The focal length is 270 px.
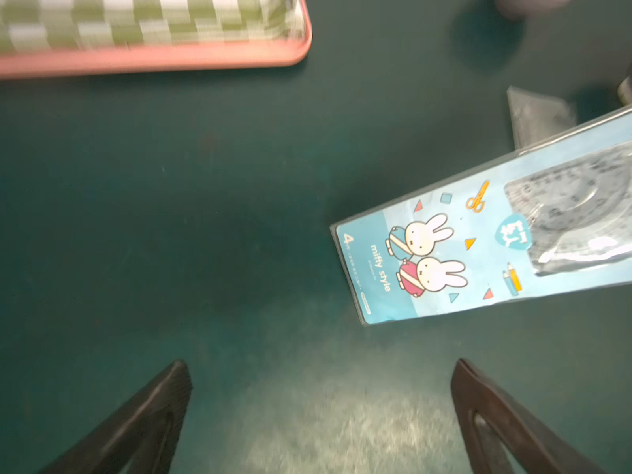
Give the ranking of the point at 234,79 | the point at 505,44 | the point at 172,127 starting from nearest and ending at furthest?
the point at 172,127
the point at 234,79
the point at 505,44

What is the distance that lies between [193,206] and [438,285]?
197 mm

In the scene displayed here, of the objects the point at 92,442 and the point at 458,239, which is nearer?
the point at 92,442

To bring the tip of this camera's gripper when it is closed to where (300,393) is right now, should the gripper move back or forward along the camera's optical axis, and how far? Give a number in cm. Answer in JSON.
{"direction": "forward", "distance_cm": 10.7}

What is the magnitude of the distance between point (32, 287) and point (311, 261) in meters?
0.20

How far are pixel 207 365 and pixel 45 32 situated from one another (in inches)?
11.38

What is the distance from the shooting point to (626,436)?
24.2 centimetres

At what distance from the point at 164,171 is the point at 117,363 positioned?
13.9 cm

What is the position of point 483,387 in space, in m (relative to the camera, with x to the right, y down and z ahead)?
(0.051, 0.043, 0.081)

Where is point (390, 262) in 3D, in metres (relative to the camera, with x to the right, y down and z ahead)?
(0.055, 0.017, 0.197)

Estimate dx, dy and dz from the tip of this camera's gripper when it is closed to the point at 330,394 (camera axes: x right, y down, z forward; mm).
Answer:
(10, 66, 111)

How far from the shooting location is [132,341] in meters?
0.19

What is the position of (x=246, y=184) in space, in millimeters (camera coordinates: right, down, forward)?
(-61, -44, 233)

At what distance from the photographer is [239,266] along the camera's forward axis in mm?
216

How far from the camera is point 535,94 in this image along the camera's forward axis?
1.060 feet

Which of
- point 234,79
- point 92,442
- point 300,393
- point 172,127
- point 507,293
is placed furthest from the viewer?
point 234,79

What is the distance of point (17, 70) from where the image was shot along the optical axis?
0.691 ft

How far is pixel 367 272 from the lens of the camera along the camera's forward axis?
209 mm

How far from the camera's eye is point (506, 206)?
5.98 inches

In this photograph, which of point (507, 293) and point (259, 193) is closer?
point (507, 293)

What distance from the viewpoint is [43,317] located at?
0.610ft

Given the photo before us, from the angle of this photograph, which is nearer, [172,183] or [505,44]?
[172,183]

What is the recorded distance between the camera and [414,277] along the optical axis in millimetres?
189

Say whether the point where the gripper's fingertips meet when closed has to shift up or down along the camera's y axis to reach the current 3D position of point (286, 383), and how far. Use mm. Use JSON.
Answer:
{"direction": "down", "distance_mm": 55}

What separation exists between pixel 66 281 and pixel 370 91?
30.7 cm

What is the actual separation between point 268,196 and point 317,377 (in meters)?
0.14

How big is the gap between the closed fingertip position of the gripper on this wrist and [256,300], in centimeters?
12.6
